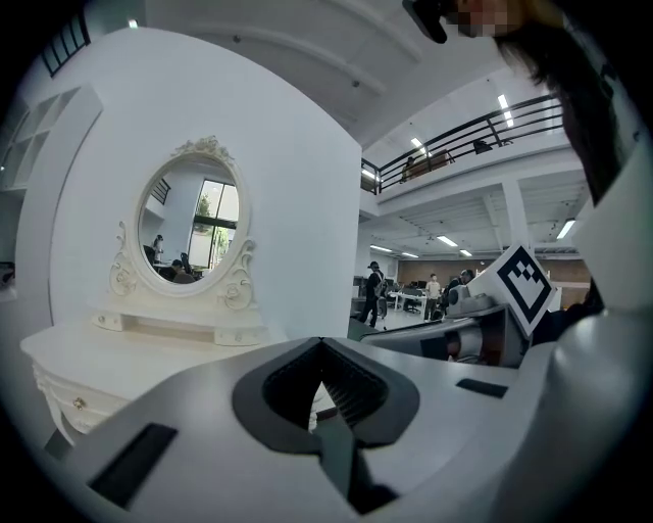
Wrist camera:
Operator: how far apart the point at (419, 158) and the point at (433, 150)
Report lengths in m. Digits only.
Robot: 0.35
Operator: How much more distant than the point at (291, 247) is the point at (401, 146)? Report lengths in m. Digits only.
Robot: 3.09
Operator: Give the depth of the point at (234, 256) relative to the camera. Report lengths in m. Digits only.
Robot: 0.58
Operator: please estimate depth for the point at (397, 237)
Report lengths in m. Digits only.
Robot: 4.62
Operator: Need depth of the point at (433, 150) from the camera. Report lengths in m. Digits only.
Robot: 2.21
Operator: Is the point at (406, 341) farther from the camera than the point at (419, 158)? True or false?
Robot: False
